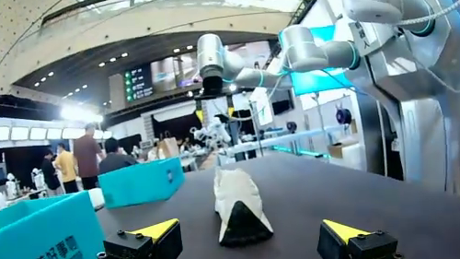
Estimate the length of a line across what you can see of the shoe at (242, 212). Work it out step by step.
Physical span ≈ 12.6 cm
Edge pixels: (237, 168), (247, 244)
Apparent span = √((247 − 237)² + (244 − 168)²) = 77 px
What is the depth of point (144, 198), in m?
0.644
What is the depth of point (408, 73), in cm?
41.3
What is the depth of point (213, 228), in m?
0.380
